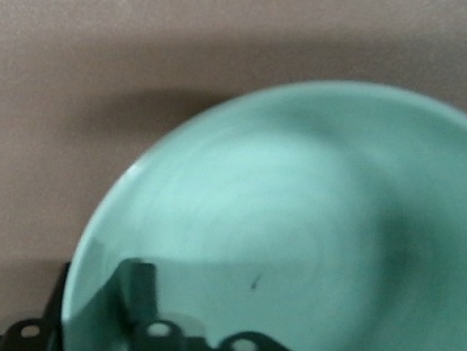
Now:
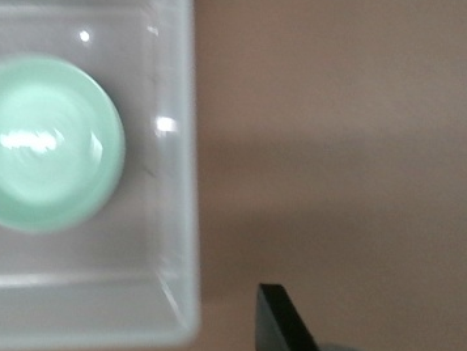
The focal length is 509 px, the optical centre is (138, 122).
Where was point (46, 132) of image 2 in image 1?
out of view
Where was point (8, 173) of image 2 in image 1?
out of view
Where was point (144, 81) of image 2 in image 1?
out of view
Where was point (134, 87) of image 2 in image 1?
out of view
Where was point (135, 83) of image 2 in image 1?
out of view
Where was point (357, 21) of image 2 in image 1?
out of view
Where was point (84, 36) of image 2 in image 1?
out of view
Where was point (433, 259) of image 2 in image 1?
out of view
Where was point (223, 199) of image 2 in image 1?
out of view
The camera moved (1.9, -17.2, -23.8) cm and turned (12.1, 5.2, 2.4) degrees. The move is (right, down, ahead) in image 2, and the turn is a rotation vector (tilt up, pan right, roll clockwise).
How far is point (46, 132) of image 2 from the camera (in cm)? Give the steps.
Same point in image 1: out of view, so can't triangulate
Depth ≈ 39.5 cm
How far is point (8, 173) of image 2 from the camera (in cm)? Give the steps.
Same point in image 1: out of view, so can't triangulate
Depth ≈ 39.1 cm
